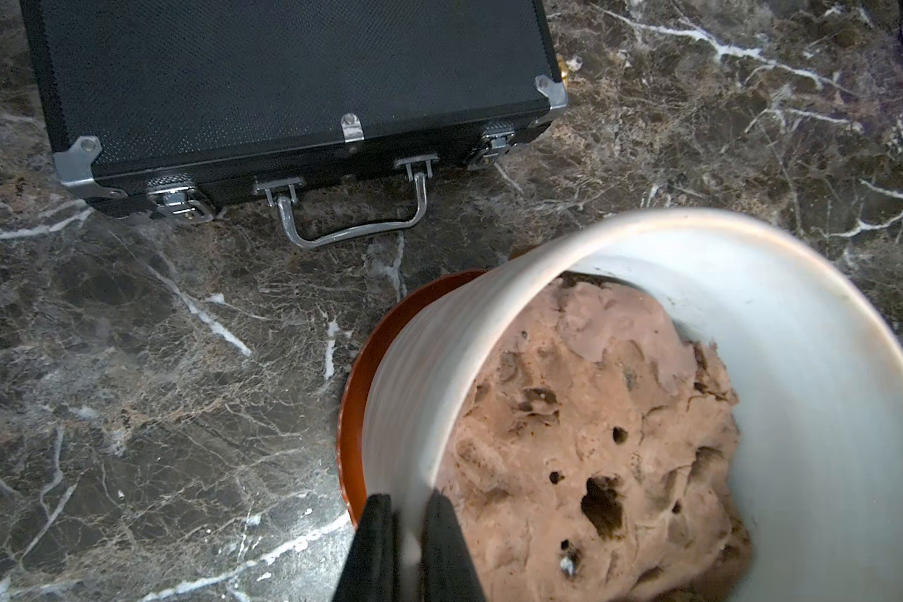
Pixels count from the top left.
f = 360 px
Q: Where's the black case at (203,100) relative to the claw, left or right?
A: left
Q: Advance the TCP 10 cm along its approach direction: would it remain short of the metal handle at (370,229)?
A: yes
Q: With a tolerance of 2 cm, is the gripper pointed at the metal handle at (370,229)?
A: no
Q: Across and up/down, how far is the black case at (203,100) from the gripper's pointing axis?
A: left 11.1 cm, up 9.5 cm
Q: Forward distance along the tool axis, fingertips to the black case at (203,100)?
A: 15.8 cm
